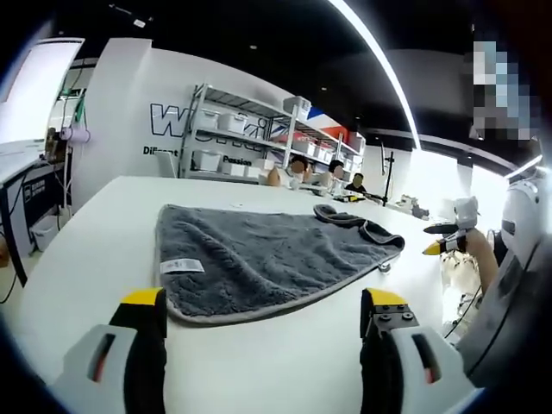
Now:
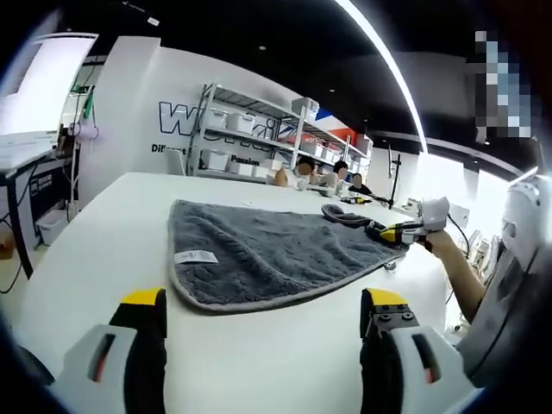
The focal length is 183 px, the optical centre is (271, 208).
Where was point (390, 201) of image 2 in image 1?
[384, 198]
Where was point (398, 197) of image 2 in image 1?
[391, 193]
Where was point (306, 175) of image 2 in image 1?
[299, 174]
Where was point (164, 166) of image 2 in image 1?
[155, 169]
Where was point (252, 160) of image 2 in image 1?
[244, 160]
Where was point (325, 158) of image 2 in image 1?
[318, 156]
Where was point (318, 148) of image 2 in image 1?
[310, 147]
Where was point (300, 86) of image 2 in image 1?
[292, 85]
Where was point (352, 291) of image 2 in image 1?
[345, 296]
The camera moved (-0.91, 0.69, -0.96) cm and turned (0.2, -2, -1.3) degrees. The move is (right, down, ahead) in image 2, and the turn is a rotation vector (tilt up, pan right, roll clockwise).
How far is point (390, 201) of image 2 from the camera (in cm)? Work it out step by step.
Same point in image 1: (384, 198)
Lens distortion: too large to triangulate
Estimated depth ≈ 199.1 cm
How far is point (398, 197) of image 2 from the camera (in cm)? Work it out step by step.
Same point in image 1: (391, 193)
Lens distortion: too large to triangulate
Estimated depth ≈ 493.6 cm
